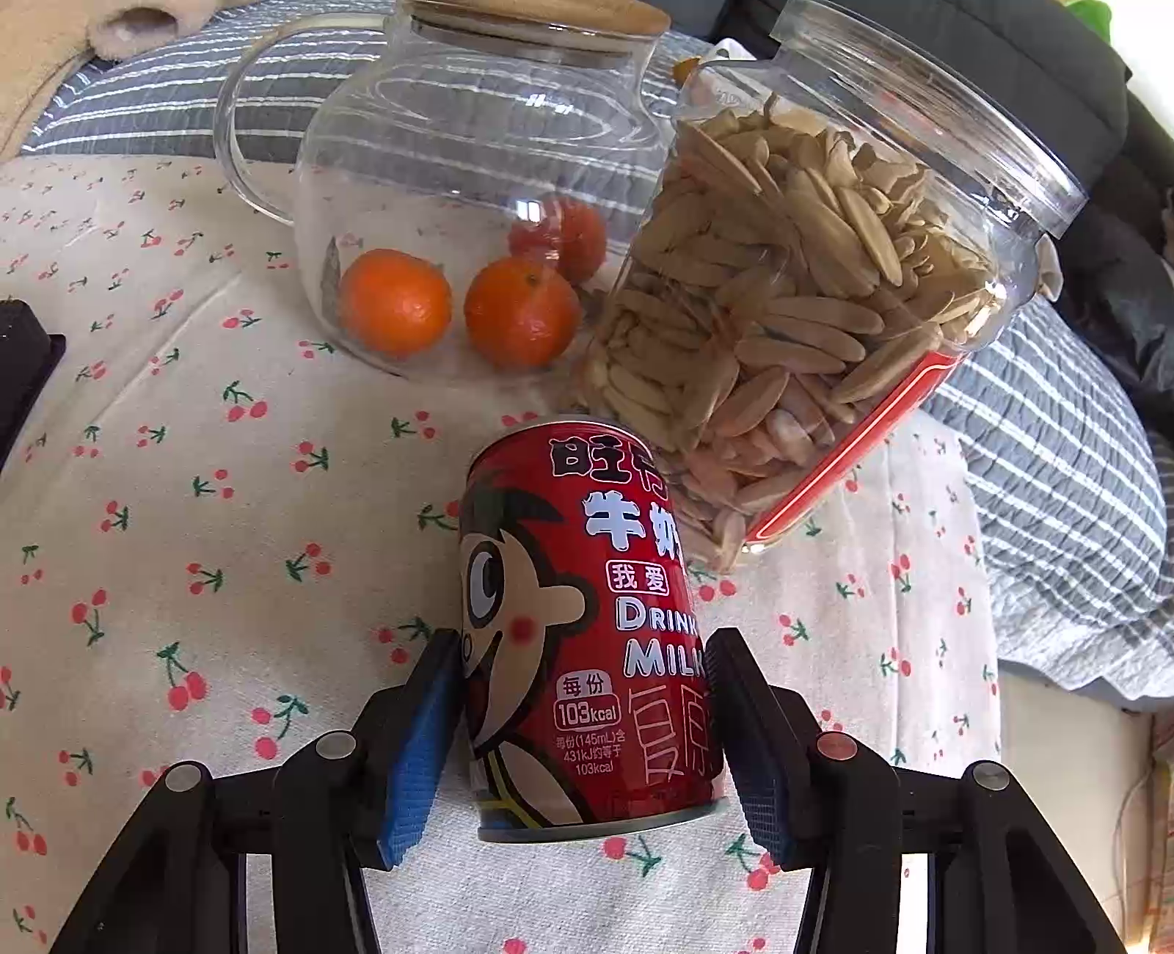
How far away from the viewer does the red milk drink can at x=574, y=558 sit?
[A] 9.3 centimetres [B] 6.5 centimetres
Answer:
[A]
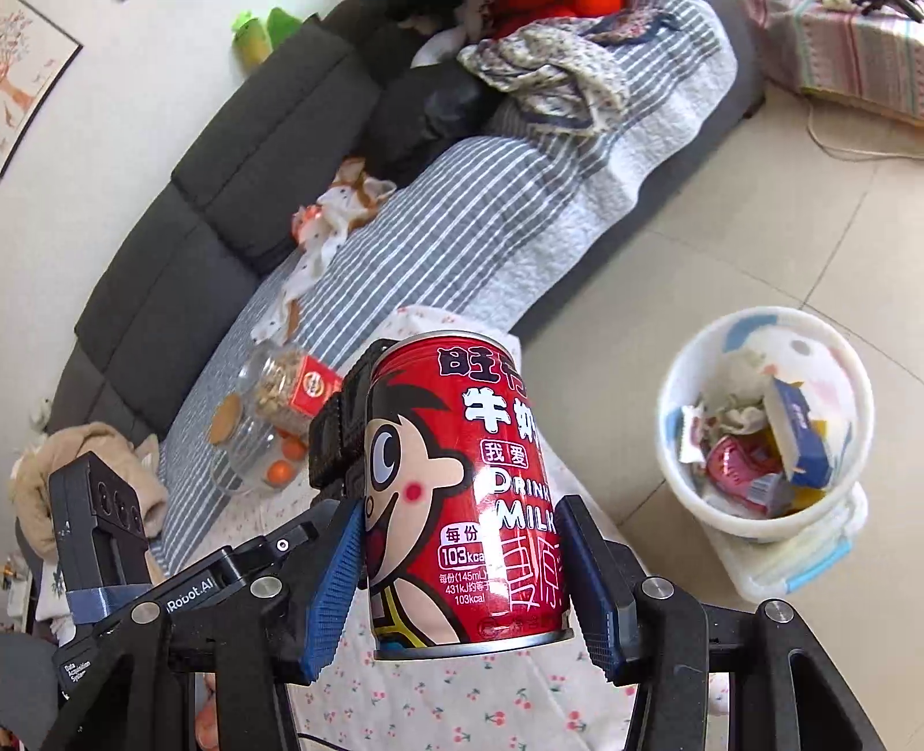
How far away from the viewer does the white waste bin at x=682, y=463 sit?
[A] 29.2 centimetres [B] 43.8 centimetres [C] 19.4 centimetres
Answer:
[A]
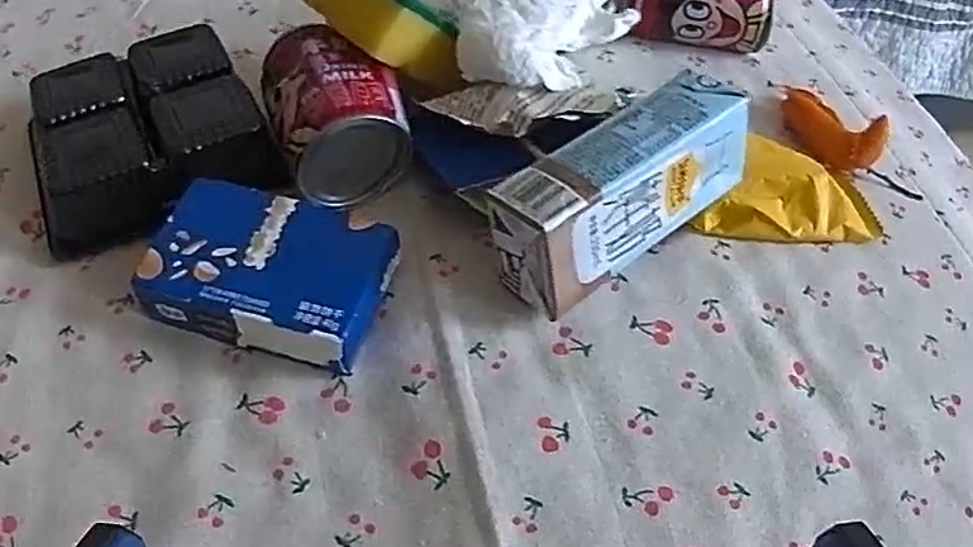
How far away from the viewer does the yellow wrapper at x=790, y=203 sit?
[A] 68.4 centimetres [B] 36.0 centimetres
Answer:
[B]
